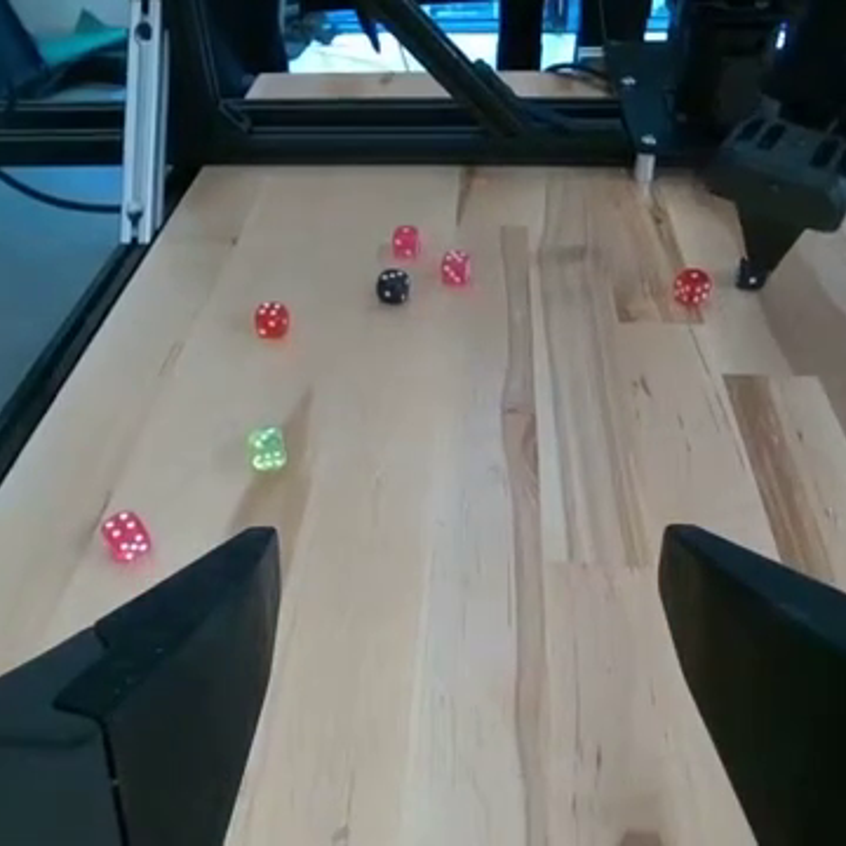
* **the green die at (266,442) forward separation from the gripper tips along the approach axis:** 201 mm
* **the pink die at (454,259) depth estimate:** 414 mm
* **fingertip advance needed to reach the red die at (125,536):** 155 mm
* **TCP lateral offset to the red die at (125,536):** left by 118 mm
